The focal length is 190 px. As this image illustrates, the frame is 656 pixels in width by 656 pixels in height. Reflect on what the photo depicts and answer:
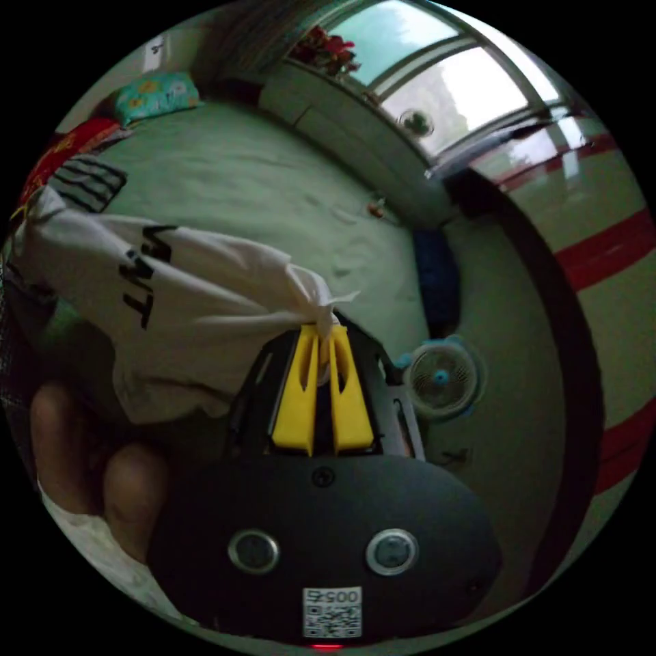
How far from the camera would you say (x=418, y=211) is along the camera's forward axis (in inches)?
56.69

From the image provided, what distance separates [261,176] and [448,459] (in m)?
1.633

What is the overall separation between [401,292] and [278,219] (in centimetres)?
73.4

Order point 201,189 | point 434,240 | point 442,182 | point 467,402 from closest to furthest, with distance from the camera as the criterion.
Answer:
point 201,189 → point 467,402 → point 442,182 → point 434,240

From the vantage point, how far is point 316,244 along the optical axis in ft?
2.325

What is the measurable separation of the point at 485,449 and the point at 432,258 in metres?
1.269

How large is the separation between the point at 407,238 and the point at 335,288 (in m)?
1.090

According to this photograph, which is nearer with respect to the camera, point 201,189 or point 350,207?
point 201,189

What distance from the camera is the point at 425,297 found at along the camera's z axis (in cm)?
115.5

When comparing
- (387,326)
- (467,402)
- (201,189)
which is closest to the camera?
(201,189)

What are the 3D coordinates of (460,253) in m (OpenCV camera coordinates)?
(1.037, -0.628, 1.249)

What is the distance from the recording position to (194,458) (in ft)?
1.025

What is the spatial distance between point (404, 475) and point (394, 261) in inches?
47.20

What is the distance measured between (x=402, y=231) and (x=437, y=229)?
1.517 ft

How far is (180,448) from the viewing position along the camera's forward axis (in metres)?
0.297

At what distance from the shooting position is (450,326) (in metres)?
1.122

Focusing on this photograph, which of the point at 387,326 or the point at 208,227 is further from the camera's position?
the point at 387,326

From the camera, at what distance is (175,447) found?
0.291 meters

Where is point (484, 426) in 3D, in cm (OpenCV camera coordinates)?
(78.1, 47.5, 71.6)

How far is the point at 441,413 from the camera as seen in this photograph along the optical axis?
2.078 ft

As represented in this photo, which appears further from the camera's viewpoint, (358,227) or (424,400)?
(358,227)

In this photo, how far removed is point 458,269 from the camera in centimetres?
122.0

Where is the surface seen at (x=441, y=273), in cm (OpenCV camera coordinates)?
(76.0, -40.2, 116.2)
